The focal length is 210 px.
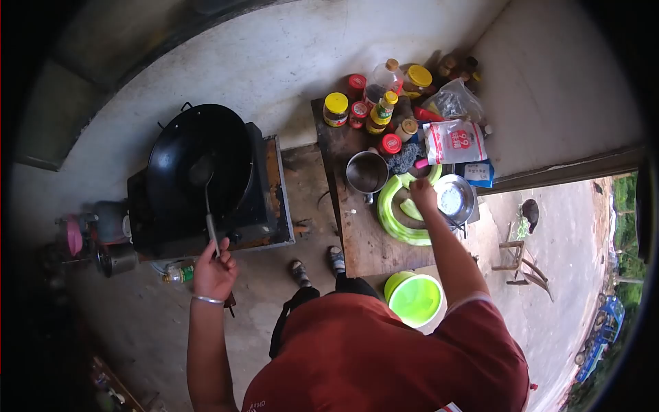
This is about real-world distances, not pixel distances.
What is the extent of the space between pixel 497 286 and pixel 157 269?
8.719 feet

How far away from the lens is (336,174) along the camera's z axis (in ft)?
2.332

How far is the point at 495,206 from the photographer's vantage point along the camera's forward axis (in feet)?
4.680

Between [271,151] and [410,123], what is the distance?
1.581 feet

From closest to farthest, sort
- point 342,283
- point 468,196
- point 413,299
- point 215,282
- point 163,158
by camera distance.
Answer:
point 215,282
point 163,158
point 468,196
point 342,283
point 413,299

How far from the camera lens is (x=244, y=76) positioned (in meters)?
0.540

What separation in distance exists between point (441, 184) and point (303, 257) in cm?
92.4

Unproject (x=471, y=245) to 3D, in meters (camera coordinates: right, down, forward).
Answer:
(1.065, 0.268, 1.325)

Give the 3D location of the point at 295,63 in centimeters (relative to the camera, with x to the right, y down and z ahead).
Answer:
(-11.5, -46.3, 54.1)

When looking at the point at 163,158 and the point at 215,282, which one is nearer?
the point at 215,282

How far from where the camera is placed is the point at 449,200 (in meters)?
0.698

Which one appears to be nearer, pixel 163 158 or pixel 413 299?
pixel 163 158

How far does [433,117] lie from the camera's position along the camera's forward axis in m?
0.657

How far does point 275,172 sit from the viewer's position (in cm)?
70.3

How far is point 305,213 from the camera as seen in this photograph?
1293mm

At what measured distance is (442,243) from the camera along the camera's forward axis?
0.409 meters

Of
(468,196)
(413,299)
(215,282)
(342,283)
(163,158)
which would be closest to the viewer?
(215,282)

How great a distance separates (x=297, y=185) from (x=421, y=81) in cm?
92.4

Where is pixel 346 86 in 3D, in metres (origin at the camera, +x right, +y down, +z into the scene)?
(0.058, -0.474, 0.707)

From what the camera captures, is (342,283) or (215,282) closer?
(215,282)

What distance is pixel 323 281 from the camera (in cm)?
129.3

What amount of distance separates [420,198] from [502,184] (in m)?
0.747

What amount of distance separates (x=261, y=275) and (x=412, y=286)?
0.938m
